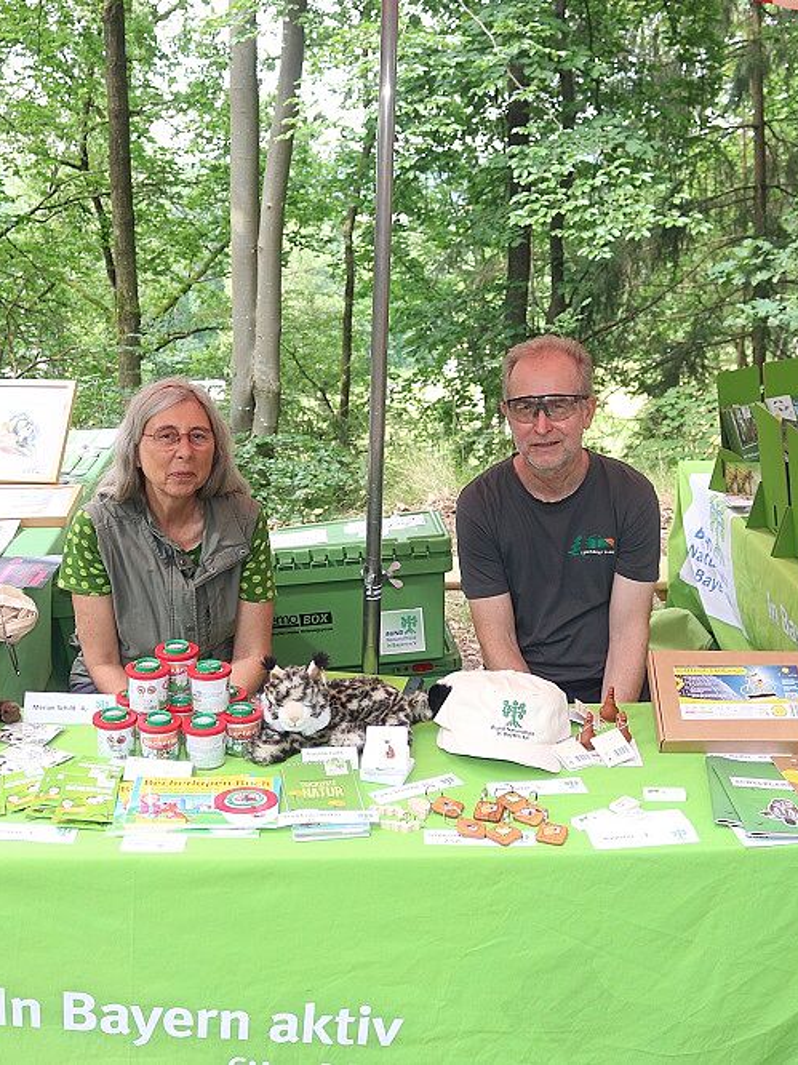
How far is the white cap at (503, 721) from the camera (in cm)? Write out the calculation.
Edges: (438, 710), (572, 734)
Physical span ≈ 24.4 cm
Apparent span = sqrt((572 - 438)^2 + (734 - 710)^2) = 136 px
Focal length ≈ 1020 px
Depth = focal length * physical span / apparent span = 1020 * 24.4 / 136 = 183.0 cm
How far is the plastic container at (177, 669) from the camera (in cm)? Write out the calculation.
Edges: (177, 639), (177, 698)
Physical span ≈ 10.5 cm
Apparent span = 698 - 639 = 59 px
Depth = focal length * physical span / apparent span = 1020 * 10.5 / 59 = 181.5 cm
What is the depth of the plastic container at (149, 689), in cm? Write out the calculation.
Edges: (145, 656), (145, 714)
Physical span ≈ 10.0 cm
Apparent span = 714 - 656 = 58 px
Depth = focal length * physical span / apparent span = 1020 * 10.0 / 58 = 175.9 cm
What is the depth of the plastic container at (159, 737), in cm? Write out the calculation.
Edges: (159, 710), (159, 759)
Physical span ≈ 8.5 cm
Apparent span = 759 - 710 = 49 px
Depth = focal length * physical span / apparent span = 1020 * 8.5 / 49 = 176.9 cm
